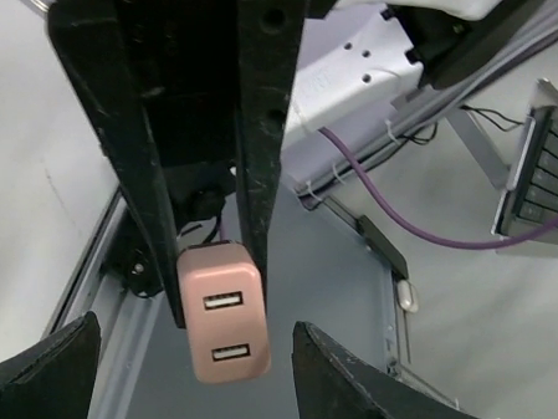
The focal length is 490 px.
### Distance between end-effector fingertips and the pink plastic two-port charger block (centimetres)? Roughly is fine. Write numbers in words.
one centimetre

